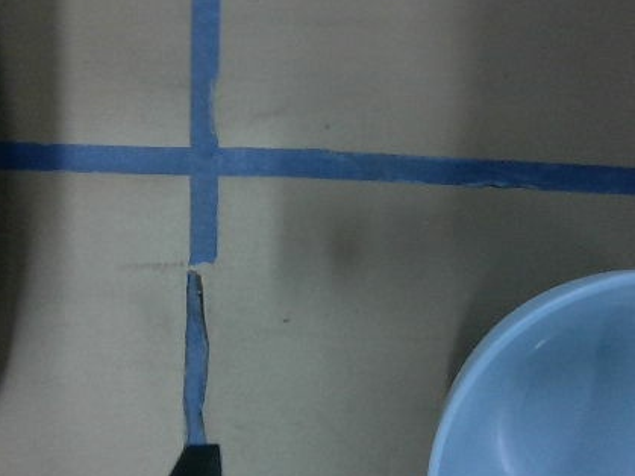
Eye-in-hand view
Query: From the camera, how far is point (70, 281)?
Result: 26.8cm
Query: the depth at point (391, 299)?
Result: 26.0cm
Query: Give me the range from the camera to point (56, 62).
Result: 25.4cm
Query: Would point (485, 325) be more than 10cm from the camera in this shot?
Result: yes
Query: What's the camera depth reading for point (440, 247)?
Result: 25.5cm
